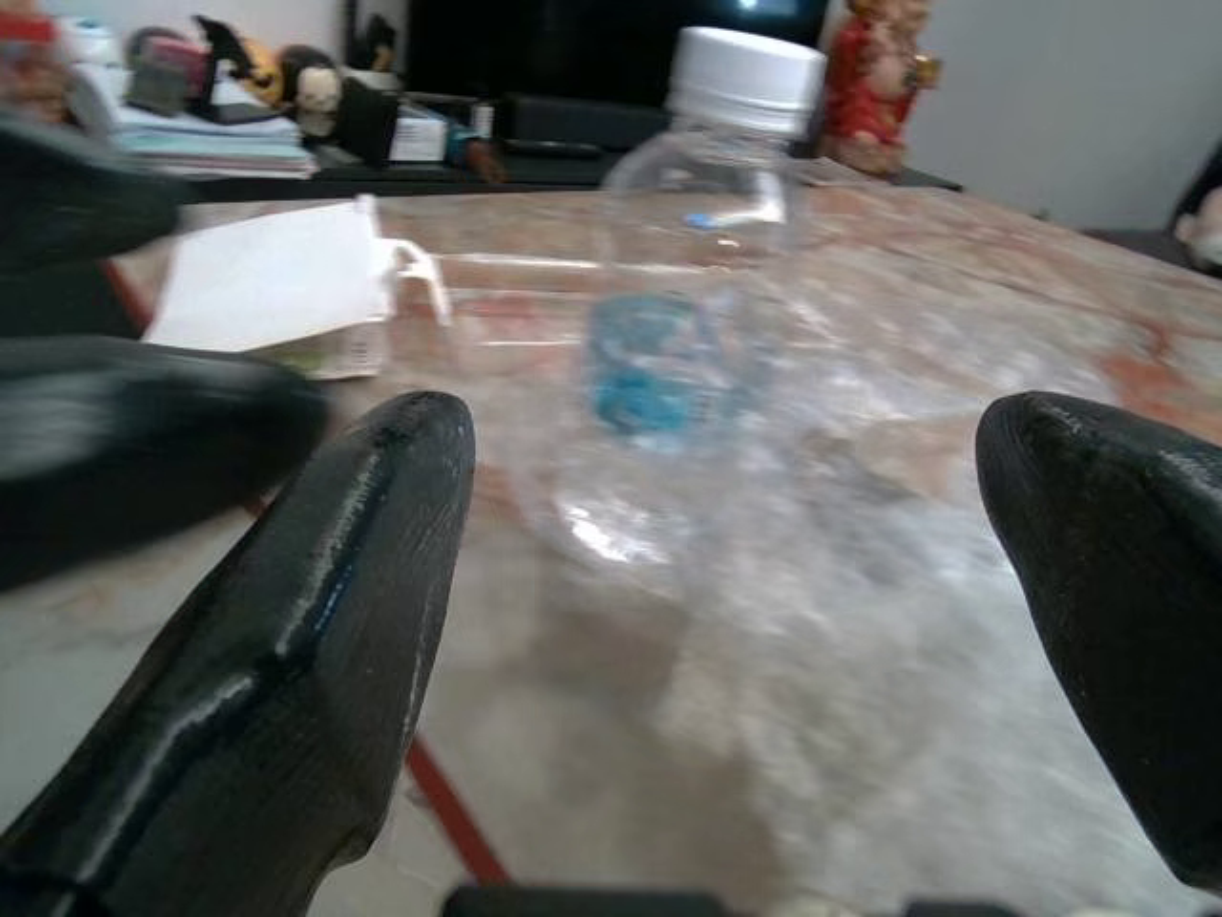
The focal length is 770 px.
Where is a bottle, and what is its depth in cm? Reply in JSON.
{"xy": [697, 220], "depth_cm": 16.5}
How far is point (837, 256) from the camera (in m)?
0.546
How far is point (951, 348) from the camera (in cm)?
42.1
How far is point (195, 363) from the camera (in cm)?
8.7
